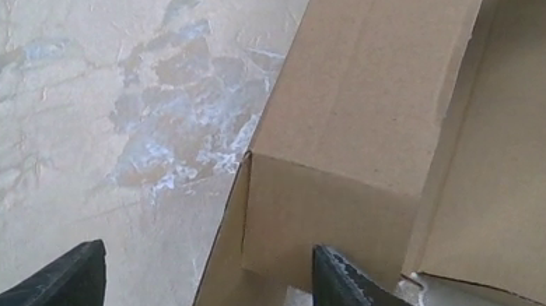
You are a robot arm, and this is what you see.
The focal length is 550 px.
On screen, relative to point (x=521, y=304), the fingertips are higher.
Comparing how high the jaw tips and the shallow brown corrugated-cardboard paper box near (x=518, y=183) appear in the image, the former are lower.
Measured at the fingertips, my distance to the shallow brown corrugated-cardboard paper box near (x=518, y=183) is 16 centimeters.
